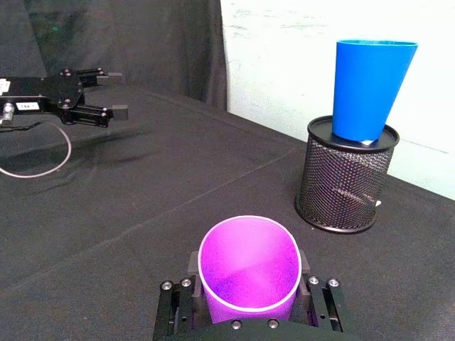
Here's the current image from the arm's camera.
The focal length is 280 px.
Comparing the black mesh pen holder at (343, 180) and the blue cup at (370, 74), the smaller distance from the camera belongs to the blue cup.
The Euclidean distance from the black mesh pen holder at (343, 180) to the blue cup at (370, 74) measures 9 cm.
